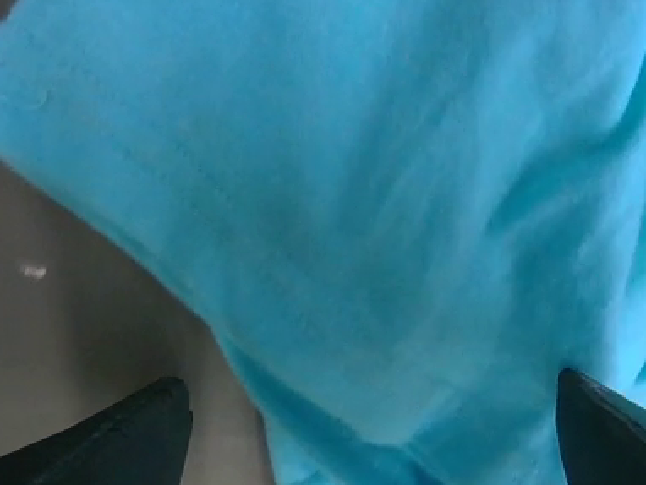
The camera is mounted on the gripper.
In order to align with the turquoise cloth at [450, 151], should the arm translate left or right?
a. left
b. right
b
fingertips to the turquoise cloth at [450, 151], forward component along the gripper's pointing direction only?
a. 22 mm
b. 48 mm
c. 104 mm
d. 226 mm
a
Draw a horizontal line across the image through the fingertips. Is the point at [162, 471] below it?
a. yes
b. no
a
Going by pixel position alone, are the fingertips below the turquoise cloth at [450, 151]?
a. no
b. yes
b
